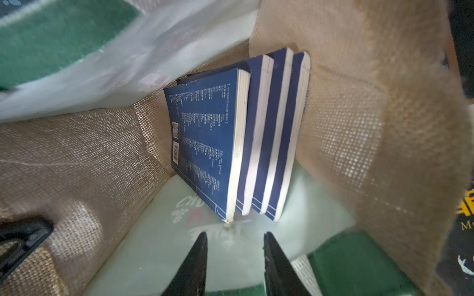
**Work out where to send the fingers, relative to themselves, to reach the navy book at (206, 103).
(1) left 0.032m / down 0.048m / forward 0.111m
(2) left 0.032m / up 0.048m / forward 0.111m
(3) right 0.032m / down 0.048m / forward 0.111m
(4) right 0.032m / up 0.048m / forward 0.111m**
2

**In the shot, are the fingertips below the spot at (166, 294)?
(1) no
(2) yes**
1

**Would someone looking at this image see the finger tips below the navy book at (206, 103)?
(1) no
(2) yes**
2

